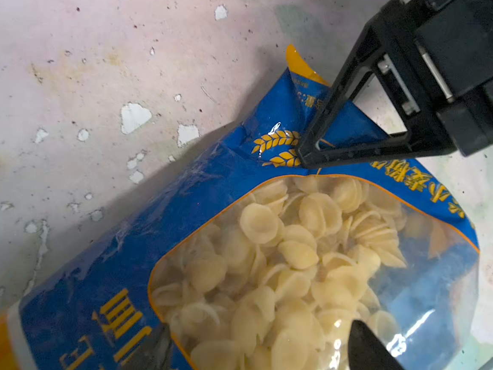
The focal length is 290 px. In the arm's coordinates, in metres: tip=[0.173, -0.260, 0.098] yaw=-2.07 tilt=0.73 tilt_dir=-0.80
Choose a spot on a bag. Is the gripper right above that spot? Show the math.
Bag: pixel (267, 252)
Where the gripper would land: (237, 313)
Error right in the image ≈ 0.016 m
Error up in the image ≈ 0.023 m
Image right, in the arm's axes = (cos(yaw), sin(yaw)) = (cos(-2.07), sin(-2.07)) = (-0.479, -0.878)
Image up, in the arm's axes = (-sin(yaw), cos(yaw)) = (0.878, -0.479)
Move = error right * image right + error up * image up = 0.016 * (-0.479, -0.878) + 0.023 * (0.878, -0.479) = (0.013, -0.025) m
Goal = tip + move = (0.173, -0.260) + (0.013, -0.025) = (0.186, -0.285) m
Distance to move = sqrt(0.013^2 + (-0.025)^2) = 0.028 m
Lined up (within 0.02 m)? 0.028 >= 0.02, so no
